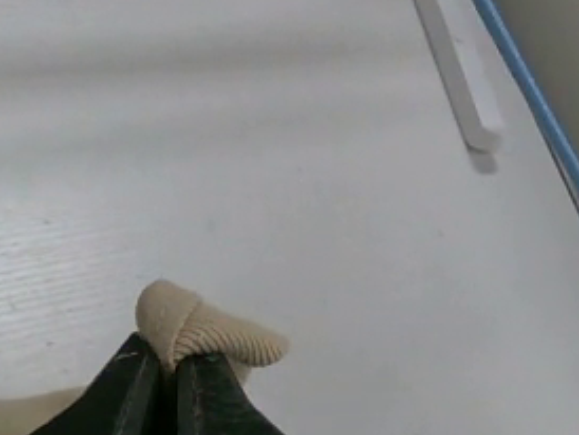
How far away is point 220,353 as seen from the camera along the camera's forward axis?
0.131m

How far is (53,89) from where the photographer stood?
0.445m

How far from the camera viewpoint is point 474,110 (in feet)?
2.135

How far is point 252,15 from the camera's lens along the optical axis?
56.5cm

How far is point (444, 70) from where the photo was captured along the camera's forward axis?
2.196ft

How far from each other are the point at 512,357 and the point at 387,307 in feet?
0.382

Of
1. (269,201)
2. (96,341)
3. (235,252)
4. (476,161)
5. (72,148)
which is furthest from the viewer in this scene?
(476,161)

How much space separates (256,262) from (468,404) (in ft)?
0.583

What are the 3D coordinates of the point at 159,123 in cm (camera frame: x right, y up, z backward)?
(-7.6, 5.5, -48.1)

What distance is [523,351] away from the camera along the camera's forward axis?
604 mm

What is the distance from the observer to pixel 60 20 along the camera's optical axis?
1.530ft

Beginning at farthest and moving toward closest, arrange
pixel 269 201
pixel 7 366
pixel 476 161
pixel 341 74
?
pixel 476 161 → pixel 341 74 → pixel 269 201 → pixel 7 366

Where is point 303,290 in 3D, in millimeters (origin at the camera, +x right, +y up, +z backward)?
(7, -44, -499)

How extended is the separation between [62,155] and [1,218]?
54mm

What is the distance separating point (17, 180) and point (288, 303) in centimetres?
17.2

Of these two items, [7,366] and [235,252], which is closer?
[7,366]

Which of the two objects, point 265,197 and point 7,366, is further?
point 265,197

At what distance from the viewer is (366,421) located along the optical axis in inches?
19.32

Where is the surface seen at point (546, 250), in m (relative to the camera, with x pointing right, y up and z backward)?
(0.199, -0.027, -0.670)

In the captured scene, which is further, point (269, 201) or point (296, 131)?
point (296, 131)

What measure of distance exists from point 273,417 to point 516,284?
256 millimetres

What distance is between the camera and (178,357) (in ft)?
0.423

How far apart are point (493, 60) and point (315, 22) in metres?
0.200
